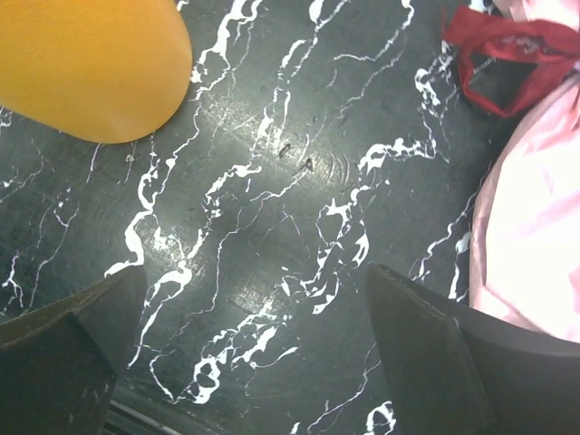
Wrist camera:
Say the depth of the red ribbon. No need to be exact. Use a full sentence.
Seen from the camera, the red ribbon lies at a depth of 0.27 m.
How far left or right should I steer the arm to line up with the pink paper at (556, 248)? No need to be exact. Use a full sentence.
The TCP must translate sideways to align with the pink paper, by 0.23 m right.
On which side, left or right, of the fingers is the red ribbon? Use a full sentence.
To bring the tool in line with the red ribbon, nudge it right.
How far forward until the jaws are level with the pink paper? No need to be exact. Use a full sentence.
The along-axis distance from the fingertips to the pink paper works out to 0.09 m.
